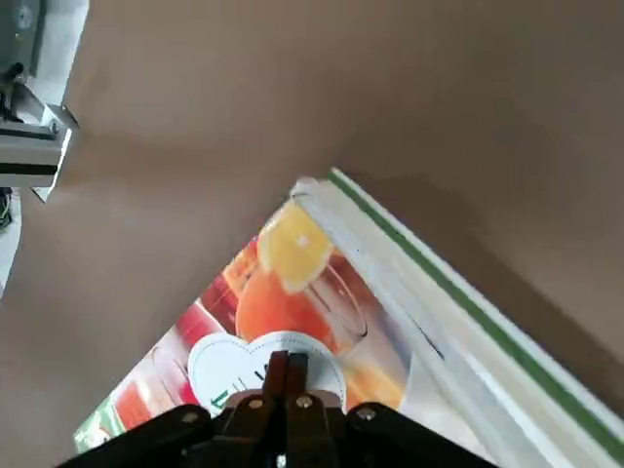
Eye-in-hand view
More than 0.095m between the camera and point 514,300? yes
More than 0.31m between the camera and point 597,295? no
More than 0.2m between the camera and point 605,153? no
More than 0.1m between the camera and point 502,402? yes
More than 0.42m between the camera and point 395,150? no
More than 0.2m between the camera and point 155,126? yes
